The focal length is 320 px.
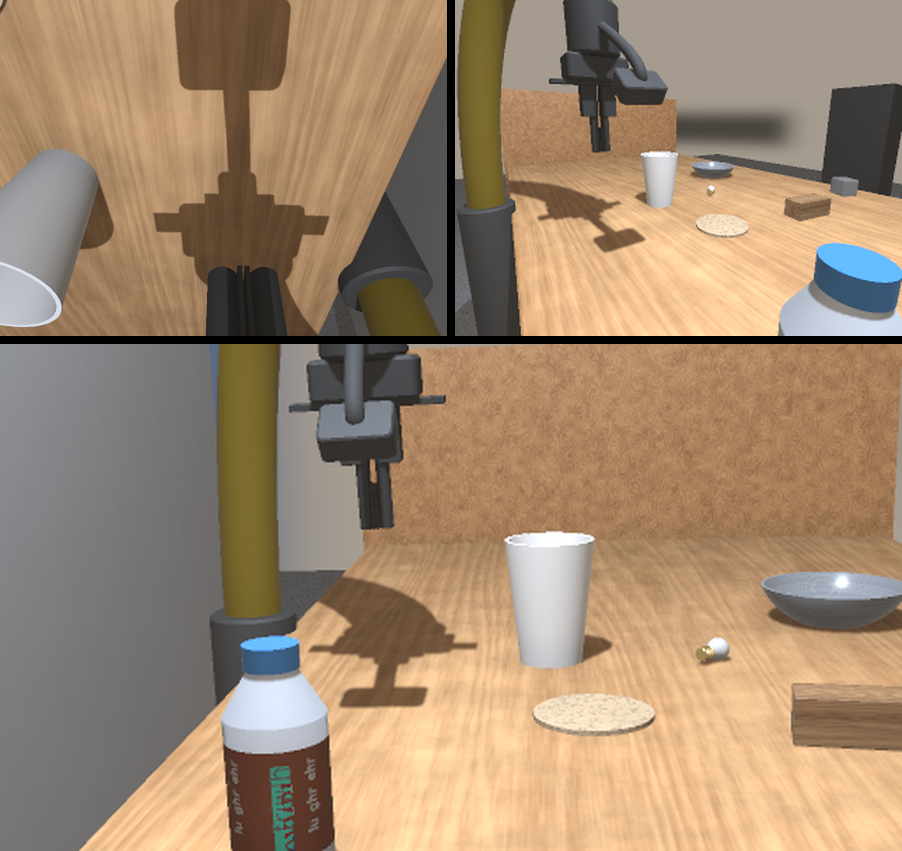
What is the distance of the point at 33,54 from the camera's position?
211 millimetres

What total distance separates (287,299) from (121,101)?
297 mm

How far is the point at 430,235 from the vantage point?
59.0 centimetres

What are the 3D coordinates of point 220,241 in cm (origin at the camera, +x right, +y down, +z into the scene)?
(-0.4, 7.4, 32.4)

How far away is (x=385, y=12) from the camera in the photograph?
19.3 cm

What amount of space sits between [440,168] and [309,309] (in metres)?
0.363

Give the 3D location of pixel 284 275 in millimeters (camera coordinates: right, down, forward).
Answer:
(67, 120, 358)

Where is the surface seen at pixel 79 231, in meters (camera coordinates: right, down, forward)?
(-0.102, 0.045, 0.227)

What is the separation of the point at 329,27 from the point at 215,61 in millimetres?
72

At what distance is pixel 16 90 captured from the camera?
22.7cm

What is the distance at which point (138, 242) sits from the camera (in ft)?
1.076

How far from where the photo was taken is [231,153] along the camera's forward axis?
0.257m

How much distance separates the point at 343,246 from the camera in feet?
1.064

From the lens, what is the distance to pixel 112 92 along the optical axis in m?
0.226

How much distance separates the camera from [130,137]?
0.249 m

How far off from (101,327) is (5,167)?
287 mm
